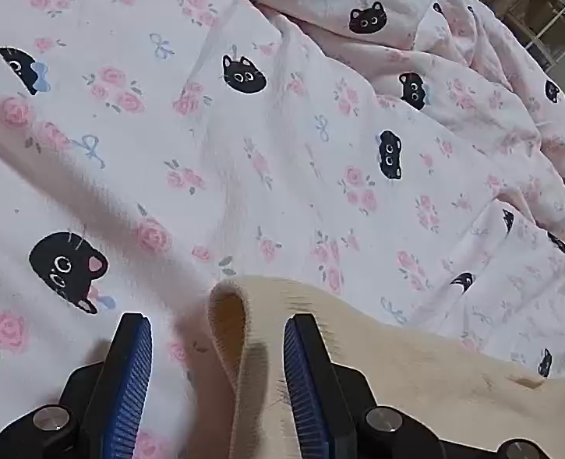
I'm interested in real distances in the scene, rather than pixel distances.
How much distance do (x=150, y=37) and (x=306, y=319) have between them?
0.197 m

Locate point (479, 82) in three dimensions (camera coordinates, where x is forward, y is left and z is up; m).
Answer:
(0.418, -0.193, 0.136)

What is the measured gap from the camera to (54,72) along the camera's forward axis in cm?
19.4

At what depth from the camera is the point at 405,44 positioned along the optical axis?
0.374 m

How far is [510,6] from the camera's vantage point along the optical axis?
1821 mm

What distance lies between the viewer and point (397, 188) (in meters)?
0.328

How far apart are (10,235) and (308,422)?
104mm

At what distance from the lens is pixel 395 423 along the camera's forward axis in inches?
3.17

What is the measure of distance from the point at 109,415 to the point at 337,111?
27.3 cm

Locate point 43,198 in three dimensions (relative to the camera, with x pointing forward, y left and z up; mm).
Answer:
(147, 80, 10)

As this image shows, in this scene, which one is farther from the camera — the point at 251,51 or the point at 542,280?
the point at 542,280

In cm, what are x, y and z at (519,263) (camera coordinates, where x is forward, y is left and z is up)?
(40.6, -22.1, -3.2)

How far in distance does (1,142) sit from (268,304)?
10.5 centimetres

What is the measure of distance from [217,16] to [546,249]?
39.7 cm

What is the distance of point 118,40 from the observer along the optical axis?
0.763 feet

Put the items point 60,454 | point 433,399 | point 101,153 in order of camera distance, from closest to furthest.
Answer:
point 60,454 → point 101,153 → point 433,399

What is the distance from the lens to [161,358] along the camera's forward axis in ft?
0.473

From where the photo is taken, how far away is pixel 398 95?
396 mm

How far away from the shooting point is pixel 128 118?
8.13 inches

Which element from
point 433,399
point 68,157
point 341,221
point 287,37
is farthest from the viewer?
point 287,37

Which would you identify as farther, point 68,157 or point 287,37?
point 287,37

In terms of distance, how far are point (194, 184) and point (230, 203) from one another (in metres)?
0.018

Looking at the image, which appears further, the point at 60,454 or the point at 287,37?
the point at 287,37
